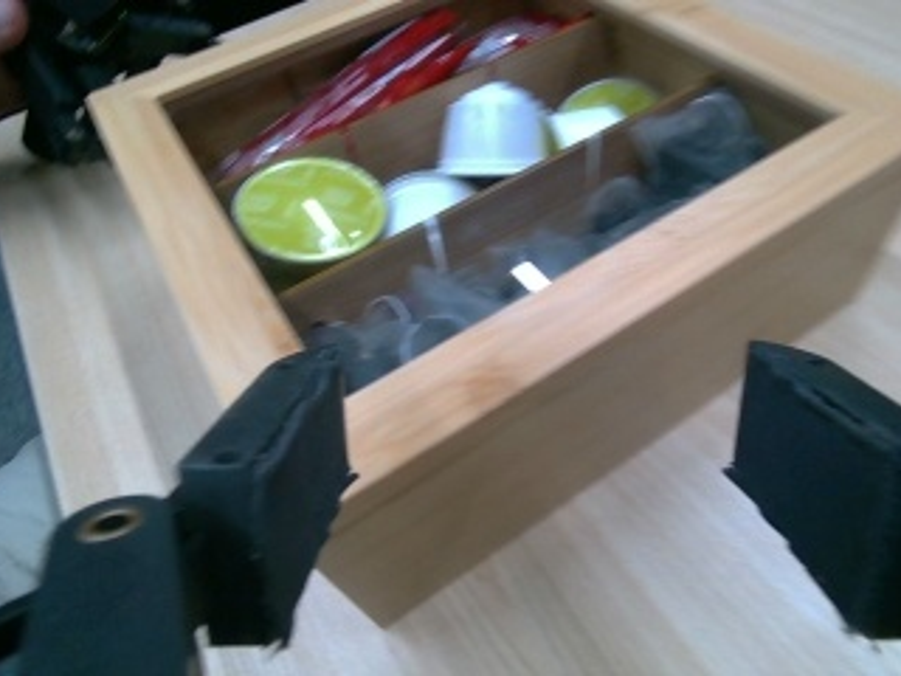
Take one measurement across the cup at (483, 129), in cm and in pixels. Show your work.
Physical span ≈ 4.1 cm
Endpoints: (443, 129), (544, 129)
Span in the image = 544 - 443 = 101 px
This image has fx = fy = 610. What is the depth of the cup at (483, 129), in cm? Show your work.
Depth = focal length * physical span / span in the image = 610 * 4.1 / 101 = 24.8 cm
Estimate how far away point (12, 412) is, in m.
1.097
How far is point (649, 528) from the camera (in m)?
0.207
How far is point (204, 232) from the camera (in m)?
0.190
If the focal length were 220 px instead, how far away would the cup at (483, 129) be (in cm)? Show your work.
Depth = focal length * physical span / span in the image = 220 * 4.1 / 101 = 8.9 cm
